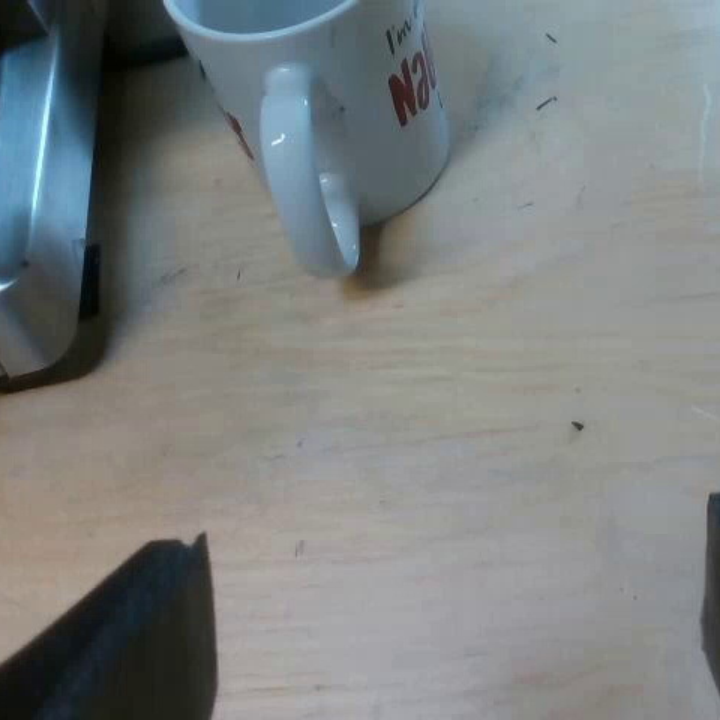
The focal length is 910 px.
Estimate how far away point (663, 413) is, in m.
0.292
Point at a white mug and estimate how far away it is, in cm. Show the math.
Location: (372, 104)
Edge pixels: (243, 144), (428, 44)
Apparent size = sqrt((428 - 243)^2 + (144 - 44)^2) = 210 px
Physical size ≈ 7.2 cm
Depth = focal length * physical size / apparent size = 910 * 7.2 / 210 = 31.2 cm
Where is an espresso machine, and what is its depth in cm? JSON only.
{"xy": [18, 195], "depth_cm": 32.3}
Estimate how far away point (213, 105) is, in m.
0.404
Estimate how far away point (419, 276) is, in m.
0.337
